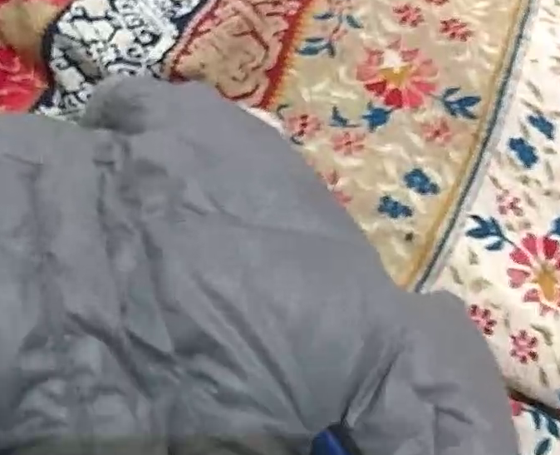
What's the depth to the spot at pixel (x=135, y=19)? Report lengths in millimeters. about 314 millimeters
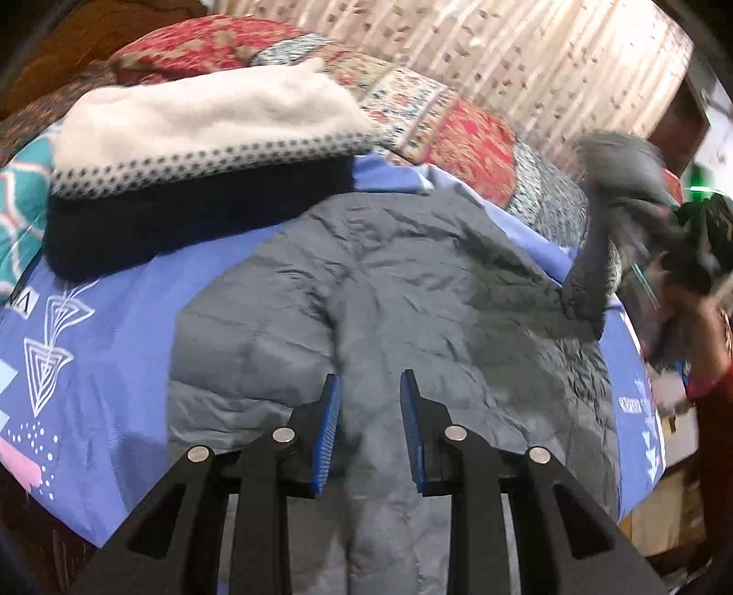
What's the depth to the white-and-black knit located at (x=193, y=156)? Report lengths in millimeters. about 216 millimeters
